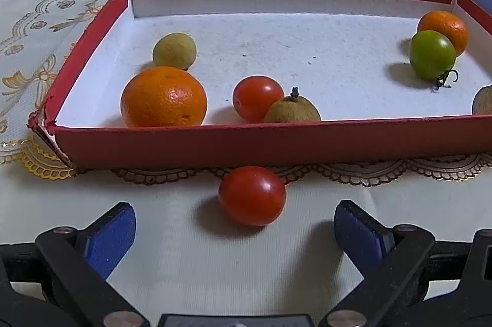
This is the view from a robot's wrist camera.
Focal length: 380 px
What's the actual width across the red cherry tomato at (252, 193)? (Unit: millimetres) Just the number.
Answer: 28
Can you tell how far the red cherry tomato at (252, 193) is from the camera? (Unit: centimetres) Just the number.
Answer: 15.1
